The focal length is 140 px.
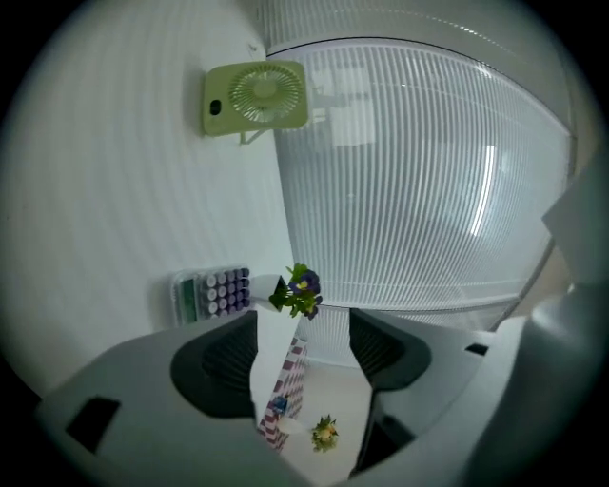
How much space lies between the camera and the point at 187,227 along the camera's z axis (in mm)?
172

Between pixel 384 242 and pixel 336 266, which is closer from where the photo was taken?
pixel 384 242

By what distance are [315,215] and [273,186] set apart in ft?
0.55

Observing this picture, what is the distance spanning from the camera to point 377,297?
23.78 inches

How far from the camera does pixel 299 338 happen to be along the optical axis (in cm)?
100.8

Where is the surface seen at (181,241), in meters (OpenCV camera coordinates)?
(-0.174, -0.005, 0.163)

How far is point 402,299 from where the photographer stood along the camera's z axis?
1.885 feet

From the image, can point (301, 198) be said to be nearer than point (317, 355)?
Yes

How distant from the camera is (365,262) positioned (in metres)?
0.53

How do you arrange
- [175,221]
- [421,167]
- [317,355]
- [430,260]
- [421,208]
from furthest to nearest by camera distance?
[317,355], [430,260], [421,208], [421,167], [175,221]

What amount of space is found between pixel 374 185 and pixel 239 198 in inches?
14.43

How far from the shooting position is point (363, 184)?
15.40 inches

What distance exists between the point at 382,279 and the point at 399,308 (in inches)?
9.32

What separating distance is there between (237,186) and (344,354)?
1357mm

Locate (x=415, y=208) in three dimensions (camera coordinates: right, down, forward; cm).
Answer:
(34.2, -11.2, 37.9)

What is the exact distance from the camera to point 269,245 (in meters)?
0.42

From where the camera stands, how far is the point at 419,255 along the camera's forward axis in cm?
45.1

